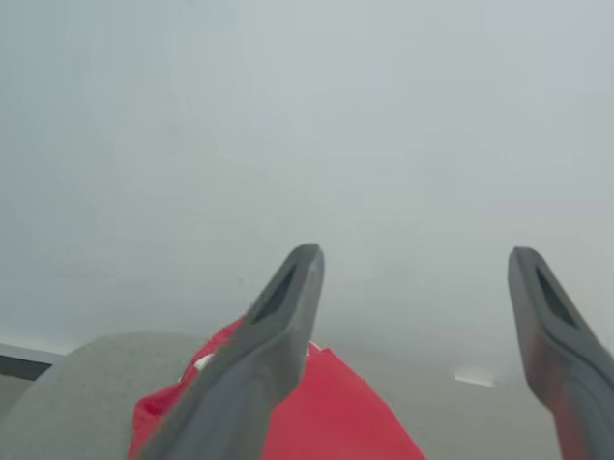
Has pixel (x=336, y=277) got more than 500 mm of space between it and the camera? yes
Has pixel (x=608, y=385) got more than 90 mm of space between it and the camera? no
Has pixel (x=107, y=140) got more than 300 mm of space between it and the camera? yes
Has pixel (x=443, y=172) got more than 1000 mm of space between it and the camera? no
Has pixel (x=122, y=136) got more than 940 mm of space between it and the camera? no
